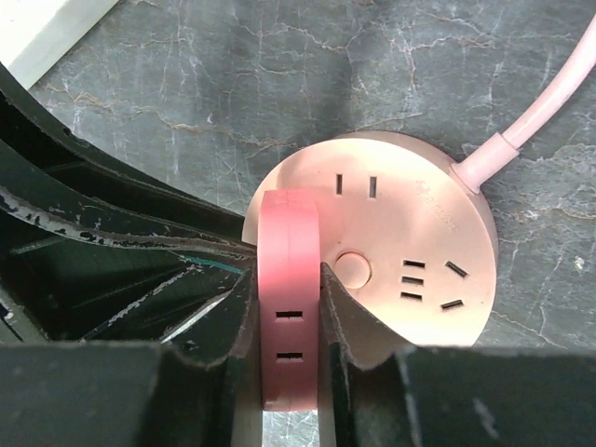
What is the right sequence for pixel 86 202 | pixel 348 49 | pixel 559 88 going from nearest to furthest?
pixel 86 202 < pixel 559 88 < pixel 348 49

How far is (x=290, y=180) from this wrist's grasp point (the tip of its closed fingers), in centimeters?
3.4

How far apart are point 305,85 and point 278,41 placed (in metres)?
0.022

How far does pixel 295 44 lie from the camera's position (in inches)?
6.71

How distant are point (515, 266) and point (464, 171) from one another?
4.6cm

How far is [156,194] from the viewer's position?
0.483ft

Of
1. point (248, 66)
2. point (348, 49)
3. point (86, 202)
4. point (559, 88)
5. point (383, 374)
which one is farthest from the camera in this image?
point (248, 66)

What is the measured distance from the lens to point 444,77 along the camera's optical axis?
15.0 cm

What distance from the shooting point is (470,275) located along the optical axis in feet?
0.451

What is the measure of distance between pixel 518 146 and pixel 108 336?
5.96 inches

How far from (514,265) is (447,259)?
0.038 metres

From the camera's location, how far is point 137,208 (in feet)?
0.471

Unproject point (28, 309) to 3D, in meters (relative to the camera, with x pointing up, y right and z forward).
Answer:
(-0.022, -0.070, 0.103)

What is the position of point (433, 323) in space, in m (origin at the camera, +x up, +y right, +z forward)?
(-0.037, 0.049, 0.147)

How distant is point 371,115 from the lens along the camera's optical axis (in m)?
0.165

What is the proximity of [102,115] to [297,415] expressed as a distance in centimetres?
20.4

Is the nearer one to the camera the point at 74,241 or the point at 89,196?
the point at 74,241

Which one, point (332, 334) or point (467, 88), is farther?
point (467, 88)

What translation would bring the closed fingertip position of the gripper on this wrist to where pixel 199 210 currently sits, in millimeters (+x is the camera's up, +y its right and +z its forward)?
(22, -37, 11)

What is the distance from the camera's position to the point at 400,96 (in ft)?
0.520

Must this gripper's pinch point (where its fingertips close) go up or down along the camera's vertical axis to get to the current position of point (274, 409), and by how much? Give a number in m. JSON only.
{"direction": "down", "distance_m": 0.039}

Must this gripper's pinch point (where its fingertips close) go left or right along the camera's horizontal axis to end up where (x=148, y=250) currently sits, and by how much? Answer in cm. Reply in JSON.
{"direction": "left", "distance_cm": 4.5}

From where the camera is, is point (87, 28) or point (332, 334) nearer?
point (332, 334)

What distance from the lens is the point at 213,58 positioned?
189 millimetres

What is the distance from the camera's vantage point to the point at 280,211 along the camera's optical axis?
12.0cm

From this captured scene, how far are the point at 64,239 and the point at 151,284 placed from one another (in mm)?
35

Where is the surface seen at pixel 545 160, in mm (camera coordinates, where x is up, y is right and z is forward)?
(22, 88, 143)
